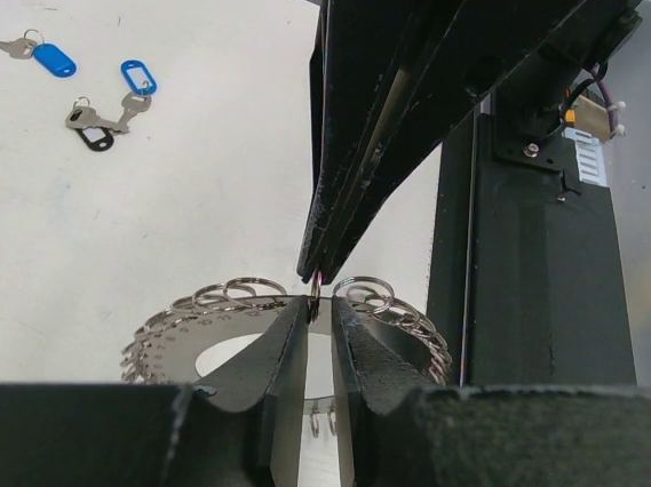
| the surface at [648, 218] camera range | 17 inches. |
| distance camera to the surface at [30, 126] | 15 inches. |
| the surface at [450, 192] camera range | 16 inches. |
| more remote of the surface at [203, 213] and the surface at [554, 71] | The surface at [554, 71]. |
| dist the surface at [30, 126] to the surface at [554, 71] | 18 inches. |
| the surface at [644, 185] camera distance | 17 inches. |
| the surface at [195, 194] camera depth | 15 inches. |
